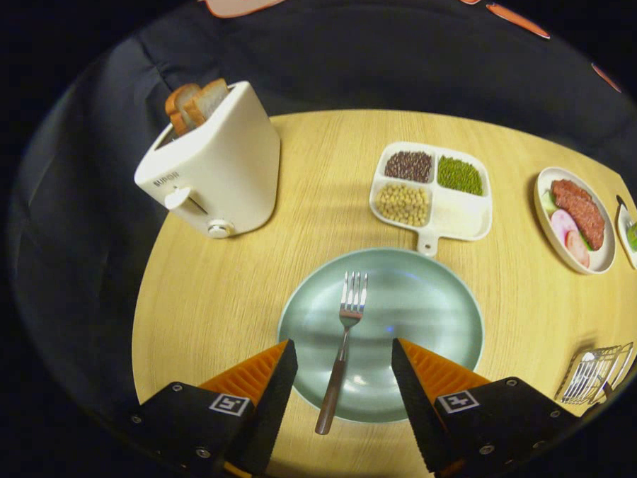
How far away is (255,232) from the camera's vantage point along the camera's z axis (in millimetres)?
320

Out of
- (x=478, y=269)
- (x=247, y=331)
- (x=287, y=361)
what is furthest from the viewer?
(x=247, y=331)

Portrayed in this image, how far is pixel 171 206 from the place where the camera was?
193 millimetres

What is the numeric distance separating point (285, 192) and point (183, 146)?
0.620 feet

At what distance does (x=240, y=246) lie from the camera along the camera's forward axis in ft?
1.035

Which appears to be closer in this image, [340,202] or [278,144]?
[340,202]

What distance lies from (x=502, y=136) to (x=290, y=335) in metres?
0.549

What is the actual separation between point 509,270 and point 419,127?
0.333 m

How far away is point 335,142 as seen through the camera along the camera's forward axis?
0.382m

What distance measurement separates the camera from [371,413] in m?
0.165

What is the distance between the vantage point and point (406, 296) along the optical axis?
0.226m

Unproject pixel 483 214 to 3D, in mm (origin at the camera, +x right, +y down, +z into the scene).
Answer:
(209, -39, 241)

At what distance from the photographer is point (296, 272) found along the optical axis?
277 mm

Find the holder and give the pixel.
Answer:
(594, 373)

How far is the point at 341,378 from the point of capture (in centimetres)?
17.8

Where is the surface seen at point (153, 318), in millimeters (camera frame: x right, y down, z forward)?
(-282, 145, 293)

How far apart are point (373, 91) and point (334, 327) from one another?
592 millimetres

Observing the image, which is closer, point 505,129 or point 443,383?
point 443,383

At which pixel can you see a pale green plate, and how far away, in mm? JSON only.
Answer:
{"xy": [444, 318], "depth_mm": 204}
